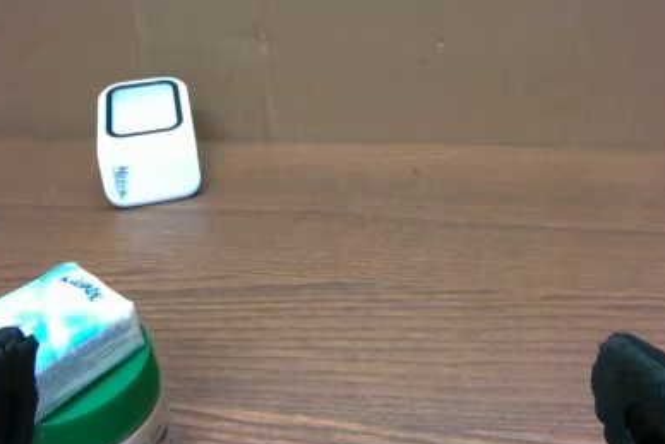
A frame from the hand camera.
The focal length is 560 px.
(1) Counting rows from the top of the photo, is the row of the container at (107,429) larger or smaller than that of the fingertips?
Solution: The row number is larger for the container at (107,429).
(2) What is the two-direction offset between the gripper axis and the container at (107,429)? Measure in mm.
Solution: It's 90 mm to the left and 121 mm down.
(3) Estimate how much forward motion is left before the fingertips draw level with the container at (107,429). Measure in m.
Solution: Close to 0.083 m.
